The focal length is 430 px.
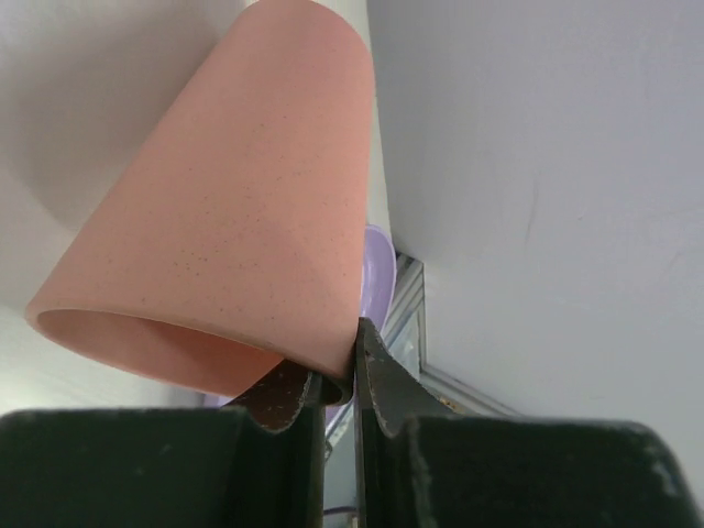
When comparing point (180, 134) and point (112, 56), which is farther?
point (112, 56)

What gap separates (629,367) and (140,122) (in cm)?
46.3

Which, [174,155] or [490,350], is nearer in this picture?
[174,155]

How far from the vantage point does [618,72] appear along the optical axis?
235mm

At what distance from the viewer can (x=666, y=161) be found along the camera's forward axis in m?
0.257

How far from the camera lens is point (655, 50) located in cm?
21.8

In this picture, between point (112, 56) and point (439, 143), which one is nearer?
point (112, 56)

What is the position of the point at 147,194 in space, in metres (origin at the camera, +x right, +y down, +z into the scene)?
(-0.047, -0.017, 0.099)

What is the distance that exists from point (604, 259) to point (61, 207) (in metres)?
0.358

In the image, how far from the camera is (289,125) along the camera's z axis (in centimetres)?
11.9

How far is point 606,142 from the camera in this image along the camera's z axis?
26.9 cm

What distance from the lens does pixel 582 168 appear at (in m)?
0.293

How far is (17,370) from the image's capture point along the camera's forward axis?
15.5 cm

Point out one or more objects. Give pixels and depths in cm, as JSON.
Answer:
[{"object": "pink cup", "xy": [243, 209], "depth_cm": 9.9}]

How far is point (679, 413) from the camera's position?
428 mm

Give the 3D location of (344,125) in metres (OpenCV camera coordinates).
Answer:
(-0.002, -0.045, 0.136)

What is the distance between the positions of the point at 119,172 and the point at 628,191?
0.983 feet

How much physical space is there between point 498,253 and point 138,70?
34.2 centimetres
